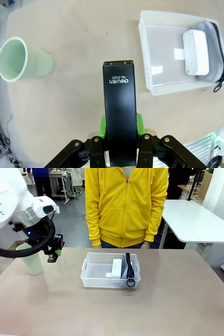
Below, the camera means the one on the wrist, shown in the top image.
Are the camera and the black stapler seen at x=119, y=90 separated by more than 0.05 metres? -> Yes.
